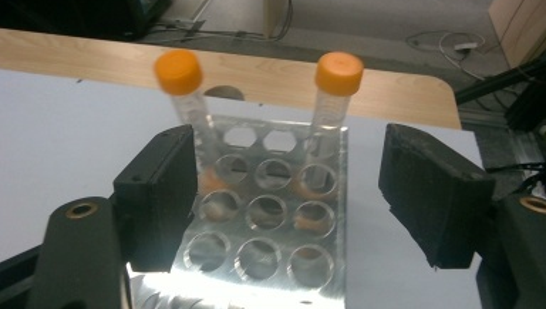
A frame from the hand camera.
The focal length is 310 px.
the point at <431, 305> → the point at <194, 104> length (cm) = 19.0
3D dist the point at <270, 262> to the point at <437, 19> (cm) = 200.7
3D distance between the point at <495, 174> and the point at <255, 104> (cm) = 113.8
